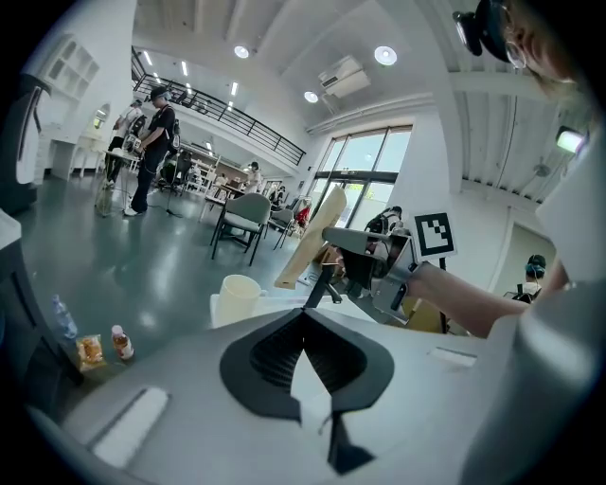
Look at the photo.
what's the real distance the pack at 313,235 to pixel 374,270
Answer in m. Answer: about 0.11 meters
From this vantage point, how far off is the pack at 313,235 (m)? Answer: about 0.22 meters
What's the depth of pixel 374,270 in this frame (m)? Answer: about 0.20 meters
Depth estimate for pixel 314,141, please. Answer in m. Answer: about 5.74 meters
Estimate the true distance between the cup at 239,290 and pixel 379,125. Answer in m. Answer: about 5.46 meters
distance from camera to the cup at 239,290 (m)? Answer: about 0.30 meters
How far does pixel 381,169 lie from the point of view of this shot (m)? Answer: about 3.39 meters
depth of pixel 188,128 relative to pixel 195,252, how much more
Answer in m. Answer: about 2.73 meters
